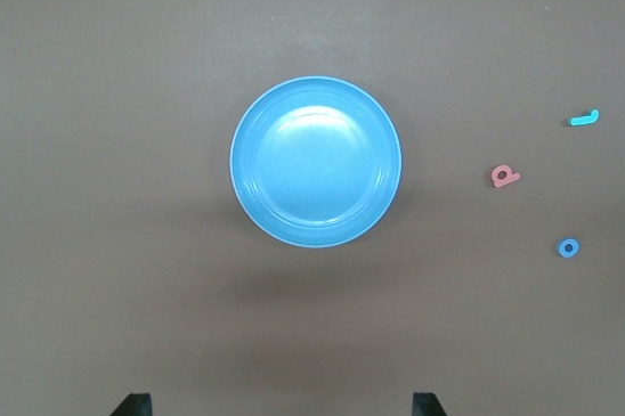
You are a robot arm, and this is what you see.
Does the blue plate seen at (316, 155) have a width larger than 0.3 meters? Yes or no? No.
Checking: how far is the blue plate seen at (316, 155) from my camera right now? Roughly 20.6 inches.
